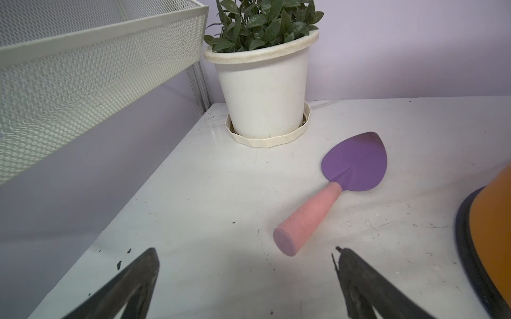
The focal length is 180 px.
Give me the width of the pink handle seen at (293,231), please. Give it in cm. 2.5 cm
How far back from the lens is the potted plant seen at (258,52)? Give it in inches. 8.1 in
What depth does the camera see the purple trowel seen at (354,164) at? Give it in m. 0.237 m
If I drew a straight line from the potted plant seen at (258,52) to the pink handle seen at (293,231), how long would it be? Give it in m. 0.182 m
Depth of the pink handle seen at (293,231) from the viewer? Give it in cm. 15.6 cm
